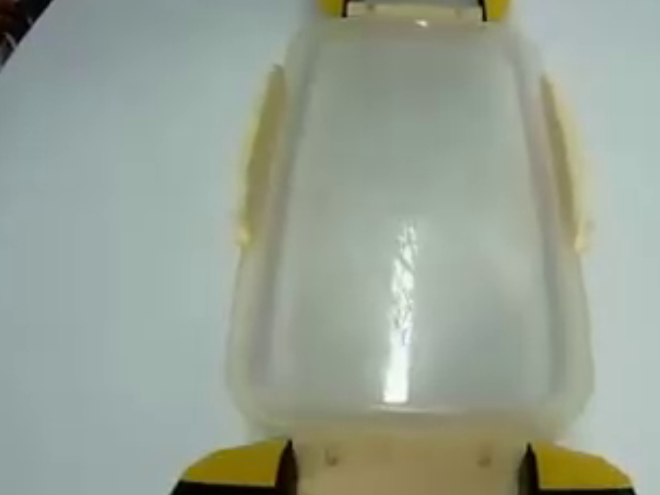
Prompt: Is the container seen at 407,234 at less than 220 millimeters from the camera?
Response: yes

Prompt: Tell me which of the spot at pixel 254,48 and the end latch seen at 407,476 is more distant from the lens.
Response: the spot at pixel 254,48

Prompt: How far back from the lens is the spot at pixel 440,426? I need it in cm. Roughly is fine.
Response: approximately 12 centimeters

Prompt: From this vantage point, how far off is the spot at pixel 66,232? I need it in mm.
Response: approximately 175 millimeters

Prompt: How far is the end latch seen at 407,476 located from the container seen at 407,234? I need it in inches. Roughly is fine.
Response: approximately 3 inches

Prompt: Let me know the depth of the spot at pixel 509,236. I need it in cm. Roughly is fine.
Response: approximately 15 centimeters

